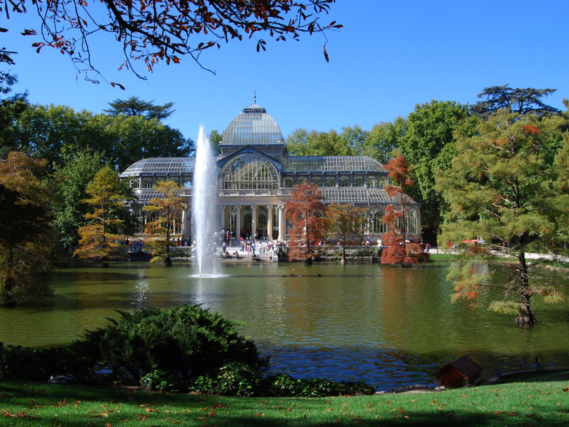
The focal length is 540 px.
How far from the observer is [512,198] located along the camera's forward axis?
59.3ft

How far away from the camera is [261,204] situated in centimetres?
5492

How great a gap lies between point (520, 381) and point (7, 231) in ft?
34.0

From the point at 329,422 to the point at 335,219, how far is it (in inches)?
1415

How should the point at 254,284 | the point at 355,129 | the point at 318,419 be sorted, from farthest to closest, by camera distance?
1. the point at 355,129
2. the point at 254,284
3. the point at 318,419

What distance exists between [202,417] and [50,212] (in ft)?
94.2

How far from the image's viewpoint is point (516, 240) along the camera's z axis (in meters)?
17.6

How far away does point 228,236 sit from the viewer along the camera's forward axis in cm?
5259

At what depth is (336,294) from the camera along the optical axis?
22.3 metres

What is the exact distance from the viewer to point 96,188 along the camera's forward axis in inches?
1466

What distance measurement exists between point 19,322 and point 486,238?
14.4 m

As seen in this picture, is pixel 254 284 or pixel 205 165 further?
pixel 205 165

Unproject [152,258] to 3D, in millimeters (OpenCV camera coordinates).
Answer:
(-9395, 3197, 37963)

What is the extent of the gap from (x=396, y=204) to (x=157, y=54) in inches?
1749

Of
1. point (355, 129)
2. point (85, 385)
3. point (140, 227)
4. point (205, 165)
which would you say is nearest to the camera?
point (85, 385)

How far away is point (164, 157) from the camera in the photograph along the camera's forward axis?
2470 inches

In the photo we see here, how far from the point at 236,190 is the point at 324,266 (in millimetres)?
20045

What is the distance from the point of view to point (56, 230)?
2651cm

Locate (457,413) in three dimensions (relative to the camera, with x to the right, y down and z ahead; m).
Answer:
(2.08, 2.41, 6.57)

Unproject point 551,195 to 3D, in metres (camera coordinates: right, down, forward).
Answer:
(8.36, -0.58, 17.22)

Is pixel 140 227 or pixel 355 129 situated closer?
pixel 140 227

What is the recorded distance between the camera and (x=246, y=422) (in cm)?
598

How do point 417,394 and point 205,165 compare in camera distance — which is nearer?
point 417,394
